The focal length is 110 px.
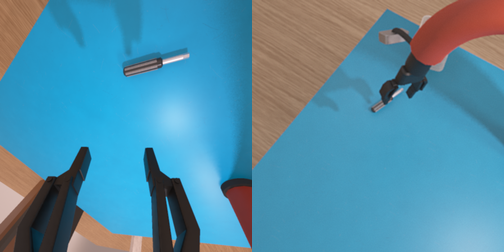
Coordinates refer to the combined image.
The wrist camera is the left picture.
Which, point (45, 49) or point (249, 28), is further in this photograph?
point (45, 49)

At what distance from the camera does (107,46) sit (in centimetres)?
22.8

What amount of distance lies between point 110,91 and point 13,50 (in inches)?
50.16

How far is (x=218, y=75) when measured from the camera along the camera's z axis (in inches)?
8.27

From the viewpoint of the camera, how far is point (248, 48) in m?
0.183

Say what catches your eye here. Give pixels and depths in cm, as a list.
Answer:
- screwdriver (151,64): 21.0 cm

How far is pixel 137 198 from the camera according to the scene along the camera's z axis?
1.694 feet

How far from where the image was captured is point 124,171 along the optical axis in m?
0.432

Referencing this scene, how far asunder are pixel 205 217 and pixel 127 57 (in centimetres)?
65.0

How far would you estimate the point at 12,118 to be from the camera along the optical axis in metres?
0.417

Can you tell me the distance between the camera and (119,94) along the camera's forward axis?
0.274m

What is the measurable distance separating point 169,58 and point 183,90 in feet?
0.236

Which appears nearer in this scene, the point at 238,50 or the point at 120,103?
the point at 238,50

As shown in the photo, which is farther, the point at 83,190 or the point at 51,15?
the point at 83,190

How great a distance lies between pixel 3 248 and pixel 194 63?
2318 millimetres

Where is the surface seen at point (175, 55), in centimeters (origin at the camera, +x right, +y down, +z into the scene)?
(9.0, -13.0, 20.9)

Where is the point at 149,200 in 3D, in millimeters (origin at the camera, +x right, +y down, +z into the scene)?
(102, 330, 503)

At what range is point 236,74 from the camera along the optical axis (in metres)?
0.204
